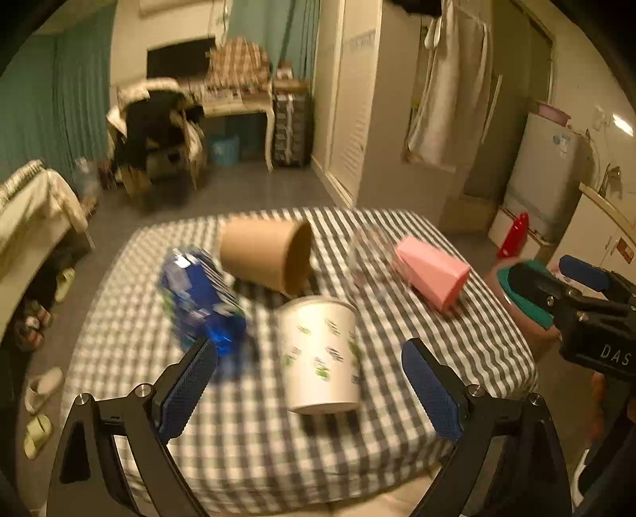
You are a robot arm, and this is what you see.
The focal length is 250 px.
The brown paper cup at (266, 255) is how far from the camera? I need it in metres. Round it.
0.24 metres
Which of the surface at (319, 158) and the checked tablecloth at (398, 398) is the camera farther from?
the surface at (319, 158)
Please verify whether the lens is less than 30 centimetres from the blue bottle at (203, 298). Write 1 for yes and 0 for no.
1
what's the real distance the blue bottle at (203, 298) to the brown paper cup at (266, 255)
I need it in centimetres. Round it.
8 centimetres
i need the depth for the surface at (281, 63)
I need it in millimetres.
1698 millimetres
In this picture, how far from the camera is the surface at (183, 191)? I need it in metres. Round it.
1.71 metres
